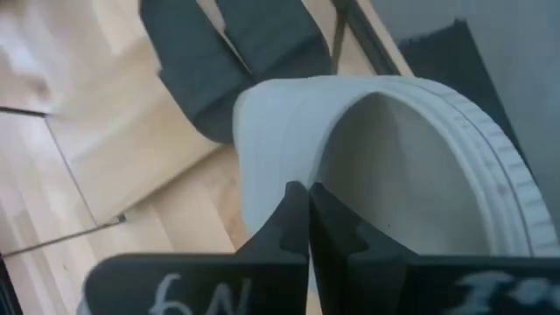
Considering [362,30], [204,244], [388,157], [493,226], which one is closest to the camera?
[493,226]

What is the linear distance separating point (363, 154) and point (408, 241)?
0.046 meters

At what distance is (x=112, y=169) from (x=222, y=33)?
0.263 metres

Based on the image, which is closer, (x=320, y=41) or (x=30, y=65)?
(x=320, y=41)

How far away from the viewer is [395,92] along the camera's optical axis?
122mm

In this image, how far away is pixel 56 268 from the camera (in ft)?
1.611

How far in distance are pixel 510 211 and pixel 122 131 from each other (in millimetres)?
448

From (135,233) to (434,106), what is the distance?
468 mm

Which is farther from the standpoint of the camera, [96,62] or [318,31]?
[96,62]

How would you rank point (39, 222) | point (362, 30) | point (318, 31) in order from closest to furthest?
point (318, 31) < point (362, 30) < point (39, 222)

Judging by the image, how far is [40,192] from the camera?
504 millimetres

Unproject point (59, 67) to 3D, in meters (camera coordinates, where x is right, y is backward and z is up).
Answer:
(-0.391, -0.498, 0.158)

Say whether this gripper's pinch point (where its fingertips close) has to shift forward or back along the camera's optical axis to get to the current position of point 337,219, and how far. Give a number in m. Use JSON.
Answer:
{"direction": "back", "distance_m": 0.032}

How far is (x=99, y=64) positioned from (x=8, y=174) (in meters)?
0.284

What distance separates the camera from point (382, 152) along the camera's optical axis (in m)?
0.139

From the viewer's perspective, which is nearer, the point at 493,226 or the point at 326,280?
the point at 326,280

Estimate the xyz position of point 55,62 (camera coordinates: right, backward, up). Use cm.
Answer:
(-40.0, -50.1, 16.8)

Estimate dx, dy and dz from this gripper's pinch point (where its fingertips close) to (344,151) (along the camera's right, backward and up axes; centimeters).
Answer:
(2.4, -3.7, 2.1)

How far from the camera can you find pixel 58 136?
44.7 centimetres

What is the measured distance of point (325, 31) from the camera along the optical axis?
1.243 ft

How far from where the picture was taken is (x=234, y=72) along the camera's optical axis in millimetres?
307

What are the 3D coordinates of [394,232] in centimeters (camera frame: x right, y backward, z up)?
(5.6, -13.6, -3.7)

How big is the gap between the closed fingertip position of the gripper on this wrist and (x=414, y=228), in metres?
0.059

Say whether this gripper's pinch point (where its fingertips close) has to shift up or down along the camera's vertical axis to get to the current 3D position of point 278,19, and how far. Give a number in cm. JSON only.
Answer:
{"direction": "up", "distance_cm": 15.9}

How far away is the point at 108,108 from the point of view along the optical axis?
0.422 m

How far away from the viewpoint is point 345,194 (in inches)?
5.90

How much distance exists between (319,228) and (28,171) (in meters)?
0.639
